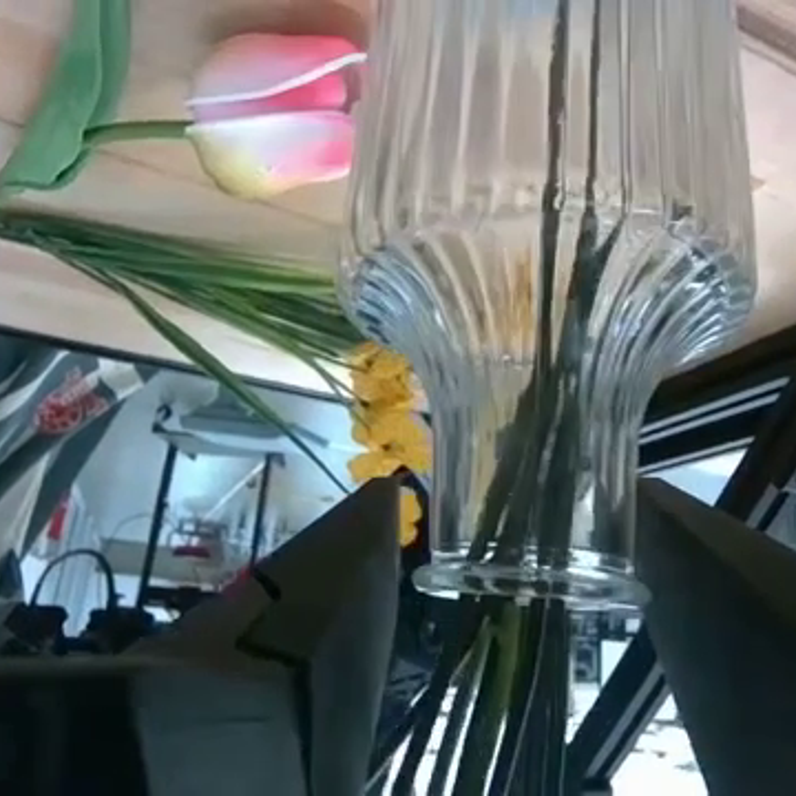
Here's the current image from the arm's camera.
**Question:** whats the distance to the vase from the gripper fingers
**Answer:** About 1.5 inches.

